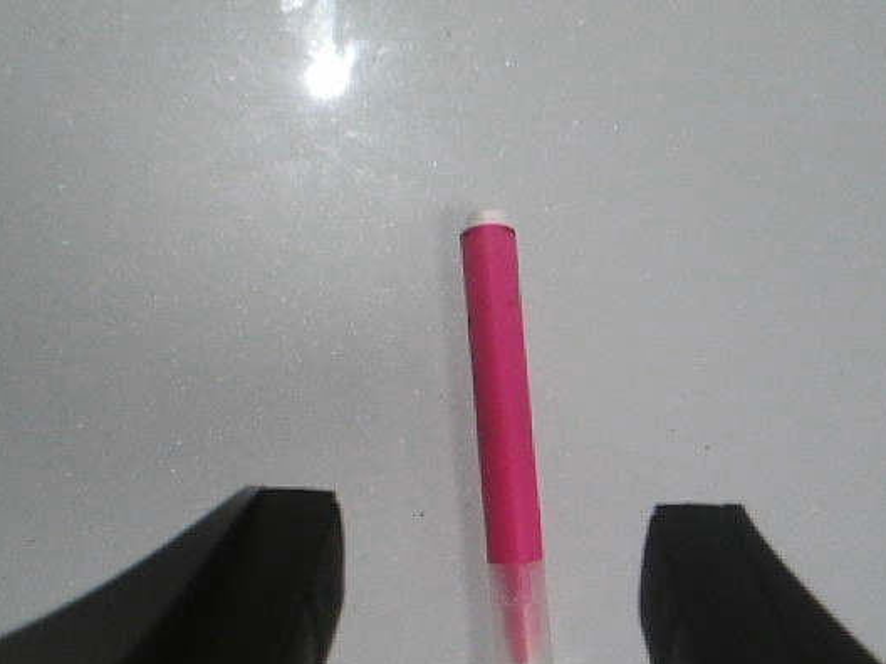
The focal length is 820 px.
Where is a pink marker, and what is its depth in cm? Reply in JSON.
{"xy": [489, 242], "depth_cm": 22.6}
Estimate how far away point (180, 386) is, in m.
0.23
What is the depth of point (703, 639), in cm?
8.7
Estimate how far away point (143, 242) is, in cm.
23.3
